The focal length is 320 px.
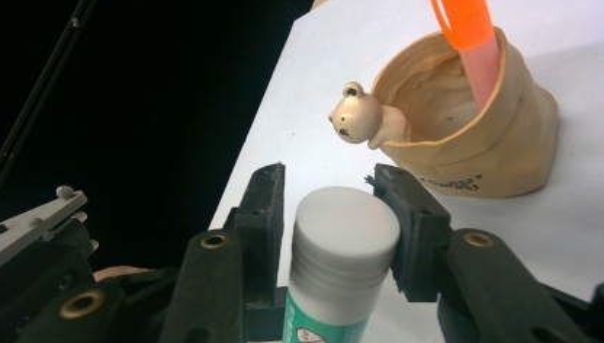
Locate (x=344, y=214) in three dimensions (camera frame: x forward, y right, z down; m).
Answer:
(0.084, 0.011, 0.011)

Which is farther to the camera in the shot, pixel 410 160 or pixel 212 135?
pixel 212 135

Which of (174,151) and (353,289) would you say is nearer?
(353,289)

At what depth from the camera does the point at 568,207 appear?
0.154 meters

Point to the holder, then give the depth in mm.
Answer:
[495,143], 136 mm

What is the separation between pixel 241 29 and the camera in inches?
44.36

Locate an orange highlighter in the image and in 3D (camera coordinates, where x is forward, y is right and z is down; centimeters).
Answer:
[471, 34], at (11.9, 6.4, -5.2)

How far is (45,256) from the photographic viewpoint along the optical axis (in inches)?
4.97

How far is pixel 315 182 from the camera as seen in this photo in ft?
1.089

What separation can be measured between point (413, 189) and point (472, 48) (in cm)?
7.6

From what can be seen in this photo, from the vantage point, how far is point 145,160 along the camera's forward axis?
1.007 meters

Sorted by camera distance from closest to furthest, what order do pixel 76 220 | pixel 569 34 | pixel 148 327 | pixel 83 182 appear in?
pixel 148 327 < pixel 76 220 < pixel 569 34 < pixel 83 182

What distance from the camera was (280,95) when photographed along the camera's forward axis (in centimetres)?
49.2

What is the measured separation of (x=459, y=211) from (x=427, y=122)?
62 millimetres

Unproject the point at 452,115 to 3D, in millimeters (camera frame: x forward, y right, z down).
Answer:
(217, 104, -39)

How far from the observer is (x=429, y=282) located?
7.5 cm

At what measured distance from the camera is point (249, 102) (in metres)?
1.160

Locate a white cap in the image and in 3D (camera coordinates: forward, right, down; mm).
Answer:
(346,230), at (79, 11, 15)

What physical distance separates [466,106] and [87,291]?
22.2 cm

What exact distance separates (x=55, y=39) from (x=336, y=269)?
3.689 feet
